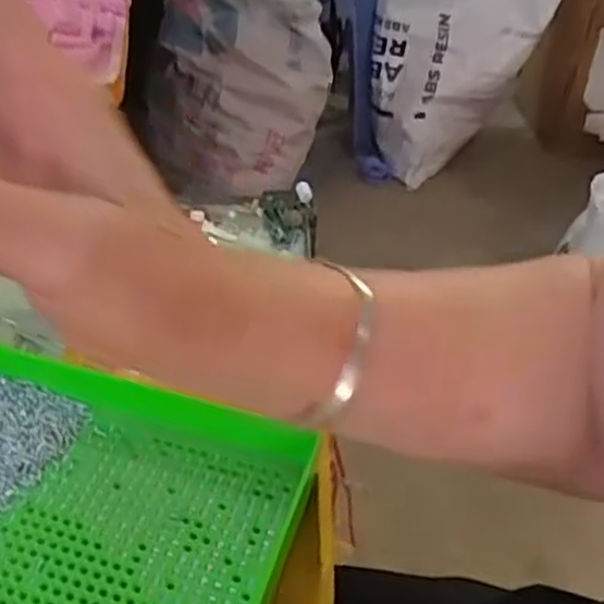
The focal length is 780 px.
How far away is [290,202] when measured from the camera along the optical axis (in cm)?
59.3

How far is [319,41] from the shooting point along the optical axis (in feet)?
5.103

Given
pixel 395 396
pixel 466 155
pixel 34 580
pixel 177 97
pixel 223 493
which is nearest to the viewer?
pixel 395 396

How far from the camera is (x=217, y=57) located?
149.1cm

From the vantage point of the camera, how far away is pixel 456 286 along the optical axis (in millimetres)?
320

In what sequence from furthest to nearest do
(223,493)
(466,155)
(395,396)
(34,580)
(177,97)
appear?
(466,155) → (177,97) → (223,493) → (34,580) → (395,396)

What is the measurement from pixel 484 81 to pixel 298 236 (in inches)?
55.29

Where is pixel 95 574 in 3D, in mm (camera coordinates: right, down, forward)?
(-98, 129, 356)

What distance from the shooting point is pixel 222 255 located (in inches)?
10.03

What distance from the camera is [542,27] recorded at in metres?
1.812

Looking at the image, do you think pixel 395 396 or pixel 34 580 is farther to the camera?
pixel 34 580

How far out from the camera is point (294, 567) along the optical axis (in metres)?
0.379

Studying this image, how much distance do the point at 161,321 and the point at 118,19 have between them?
64.4 cm

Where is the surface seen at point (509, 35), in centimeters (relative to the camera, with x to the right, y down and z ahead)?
(44.4, -57.4, 177.4)

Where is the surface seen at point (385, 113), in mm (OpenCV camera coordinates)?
(191, -437, 1870)

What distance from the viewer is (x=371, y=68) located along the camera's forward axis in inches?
70.30

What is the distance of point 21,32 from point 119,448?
255 mm

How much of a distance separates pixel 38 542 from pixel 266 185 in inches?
54.06

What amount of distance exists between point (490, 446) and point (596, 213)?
1.078 m

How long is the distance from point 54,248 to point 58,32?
25.73 inches

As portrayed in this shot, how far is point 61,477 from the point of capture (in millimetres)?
396

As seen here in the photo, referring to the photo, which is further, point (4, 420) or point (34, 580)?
point (4, 420)
